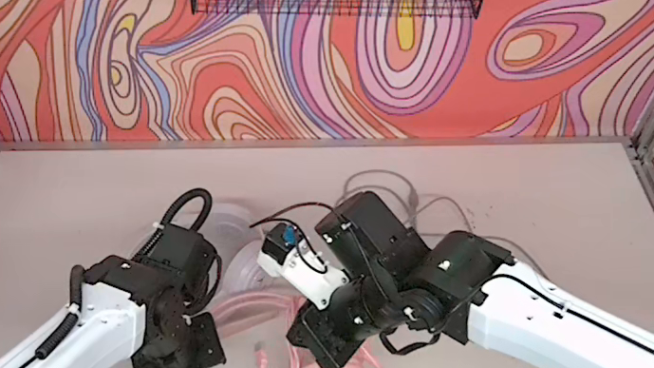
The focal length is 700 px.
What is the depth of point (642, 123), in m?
1.271
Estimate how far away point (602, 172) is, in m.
1.224
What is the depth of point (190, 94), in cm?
121.0
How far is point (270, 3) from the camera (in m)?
1.085
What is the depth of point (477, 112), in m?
1.247
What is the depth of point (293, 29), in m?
1.117
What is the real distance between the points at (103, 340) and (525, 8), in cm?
86.3
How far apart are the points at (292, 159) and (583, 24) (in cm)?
53.5
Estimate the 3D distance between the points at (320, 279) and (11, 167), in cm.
77.4
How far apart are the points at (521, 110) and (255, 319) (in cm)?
67.1
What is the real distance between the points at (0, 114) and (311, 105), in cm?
54.8
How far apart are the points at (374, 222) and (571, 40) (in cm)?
72.2
